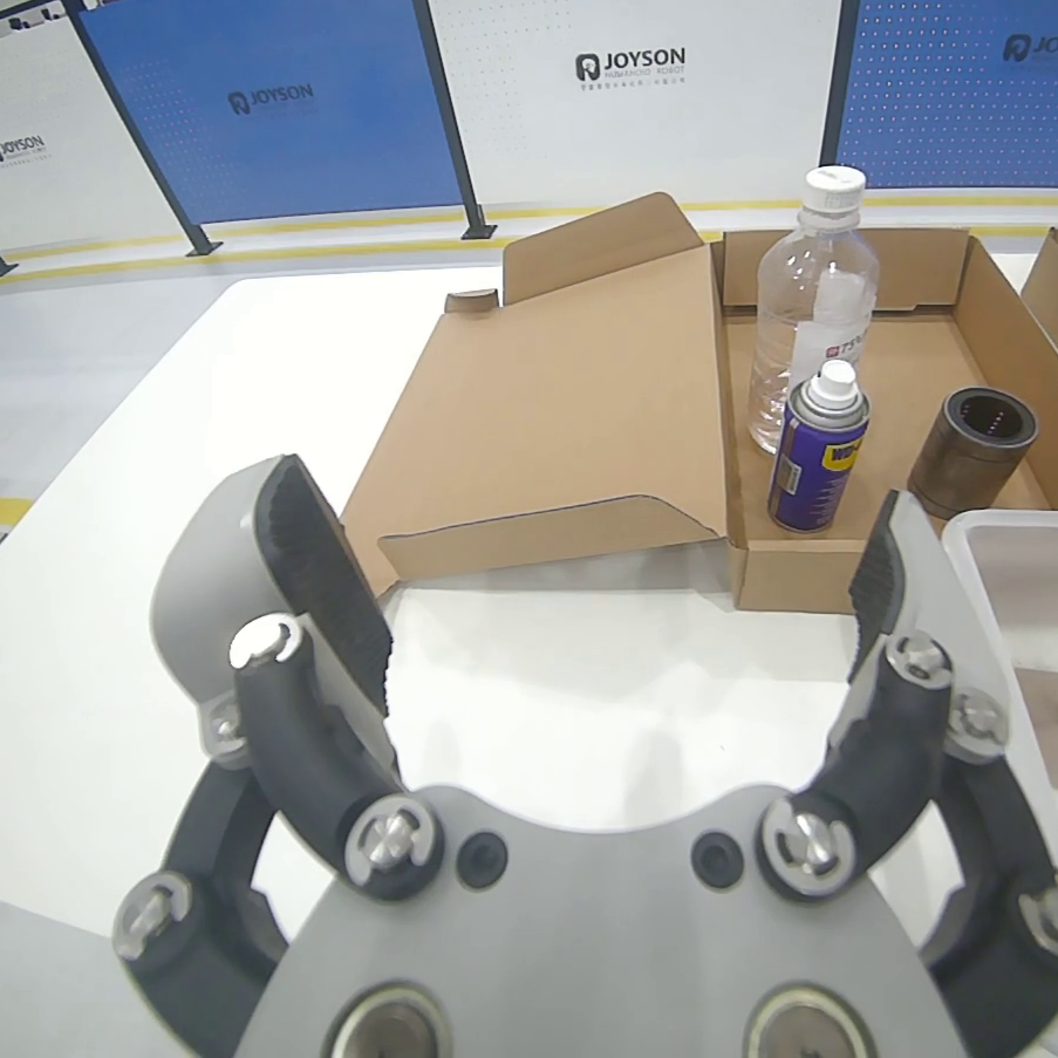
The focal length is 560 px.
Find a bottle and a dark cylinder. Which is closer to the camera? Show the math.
Bottle: at (816, 282), depth ≈ 30.0 cm
Dark cylinder: at (982, 432), depth ≈ 33.1 cm
Compare the depths: 30.0 < 33.1
Answer: bottle
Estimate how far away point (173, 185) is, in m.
2.64
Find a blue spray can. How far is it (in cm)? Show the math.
Location: (826, 415)
Endpoints: (779, 437), (858, 452)
Size in the image = sqrt((858 - 779)^2 + (452 - 437)^2) = 80 px
Real size ≈ 4.2 cm
Depth = focal length * real size / size in the image = 560 * 4.2 / 80 = 29.4 cm
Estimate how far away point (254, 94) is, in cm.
226.4
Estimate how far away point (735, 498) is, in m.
0.36
